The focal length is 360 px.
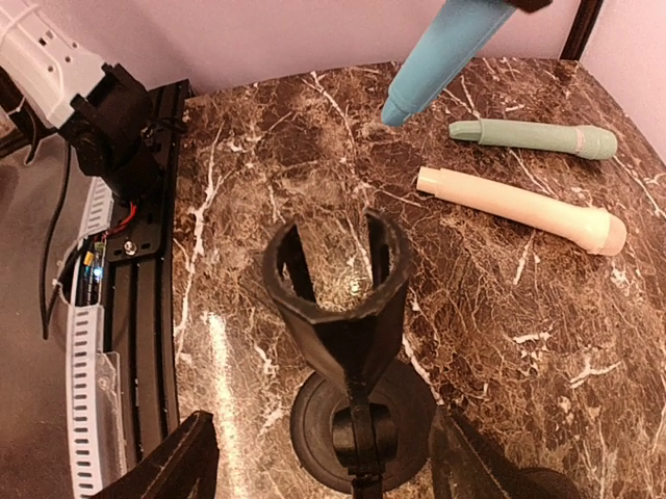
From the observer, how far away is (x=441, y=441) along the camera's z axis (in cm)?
8.6

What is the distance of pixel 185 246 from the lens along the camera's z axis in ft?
1.126

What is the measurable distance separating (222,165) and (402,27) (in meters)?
0.354

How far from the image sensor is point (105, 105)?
0.254 metres

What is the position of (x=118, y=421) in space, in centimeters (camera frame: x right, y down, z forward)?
(-18.4, 15.4, 25.8)

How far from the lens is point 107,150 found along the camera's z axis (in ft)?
0.893

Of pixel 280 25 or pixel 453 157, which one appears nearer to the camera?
pixel 453 157

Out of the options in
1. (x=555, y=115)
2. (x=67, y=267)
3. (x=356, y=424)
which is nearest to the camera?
(x=356, y=424)

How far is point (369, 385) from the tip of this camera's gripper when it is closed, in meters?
0.019

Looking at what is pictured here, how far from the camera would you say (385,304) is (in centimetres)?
7.9

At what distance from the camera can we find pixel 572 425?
23.5cm

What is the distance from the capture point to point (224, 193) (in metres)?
0.372

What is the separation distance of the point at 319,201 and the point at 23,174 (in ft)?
1.615

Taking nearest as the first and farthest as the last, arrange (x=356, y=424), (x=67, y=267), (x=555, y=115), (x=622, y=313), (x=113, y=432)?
(x=356, y=424) < (x=113, y=432) < (x=622, y=313) < (x=67, y=267) < (x=555, y=115)

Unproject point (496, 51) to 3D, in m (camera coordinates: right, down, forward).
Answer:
(0.312, -0.358, 0.522)

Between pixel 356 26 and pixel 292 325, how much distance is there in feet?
1.696

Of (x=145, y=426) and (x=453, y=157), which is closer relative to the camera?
(x=145, y=426)

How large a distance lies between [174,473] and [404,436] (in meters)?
0.226

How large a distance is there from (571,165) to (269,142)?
1.250 feet

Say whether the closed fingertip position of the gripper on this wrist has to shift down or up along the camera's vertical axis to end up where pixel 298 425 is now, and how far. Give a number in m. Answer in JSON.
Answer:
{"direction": "down", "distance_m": 0.083}

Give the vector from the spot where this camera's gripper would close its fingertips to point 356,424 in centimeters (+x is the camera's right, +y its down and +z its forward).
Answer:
(0.9, -0.3, -0.1)

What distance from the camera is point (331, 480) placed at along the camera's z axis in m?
0.233

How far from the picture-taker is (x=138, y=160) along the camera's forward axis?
0.329 metres

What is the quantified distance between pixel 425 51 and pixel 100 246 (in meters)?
0.372

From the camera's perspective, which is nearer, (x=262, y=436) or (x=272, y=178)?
(x=262, y=436)

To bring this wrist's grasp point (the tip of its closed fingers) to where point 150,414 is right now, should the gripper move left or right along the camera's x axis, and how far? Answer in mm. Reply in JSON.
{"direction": "left", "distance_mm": 151}

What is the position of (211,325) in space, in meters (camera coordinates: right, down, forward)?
(-0.099, 0.067, 0.302)
